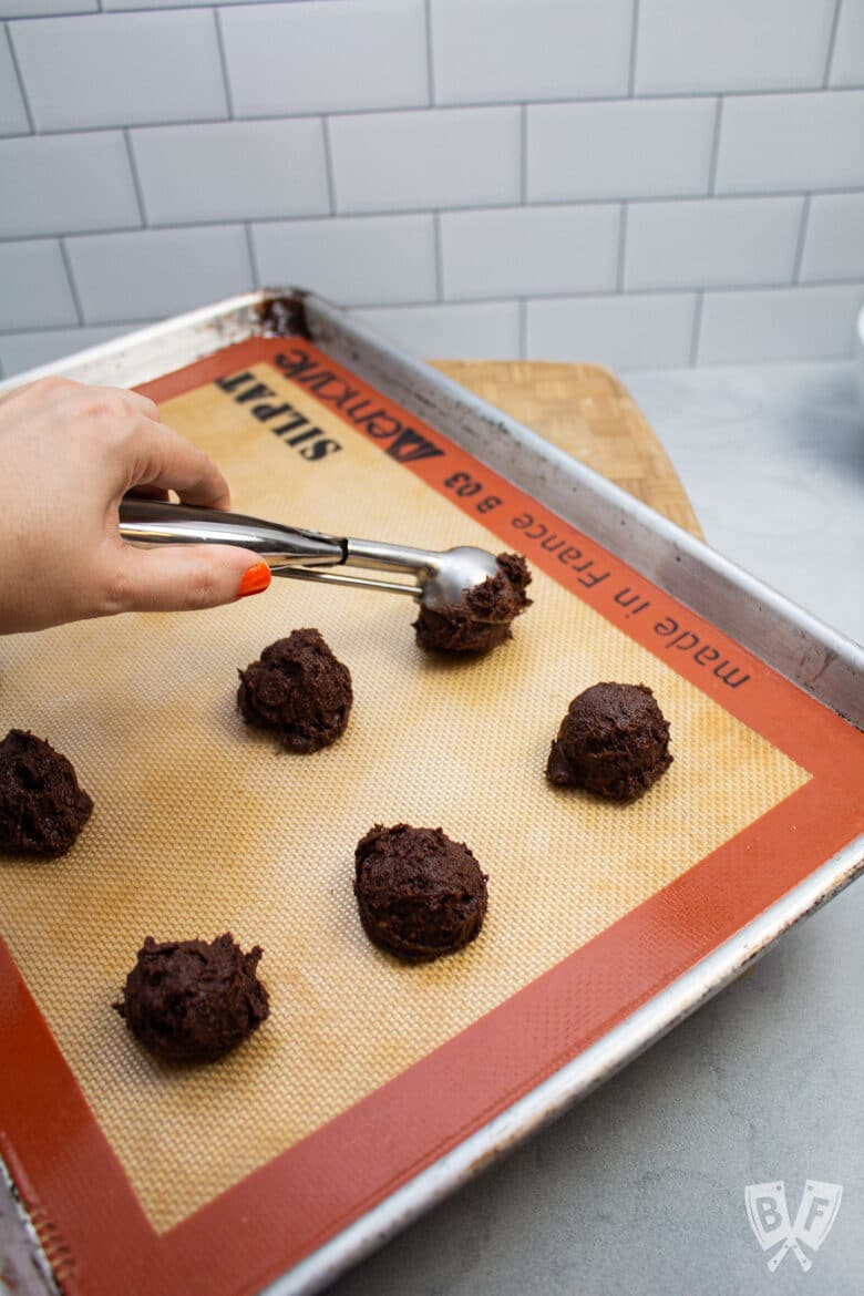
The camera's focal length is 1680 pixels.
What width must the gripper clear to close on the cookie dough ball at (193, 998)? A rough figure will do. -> around 4 cm
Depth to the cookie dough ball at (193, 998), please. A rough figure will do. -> around 48 cm
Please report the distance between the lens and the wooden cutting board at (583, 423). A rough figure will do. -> around 72 cm
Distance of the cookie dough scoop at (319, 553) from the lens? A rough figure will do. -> around 55 cm
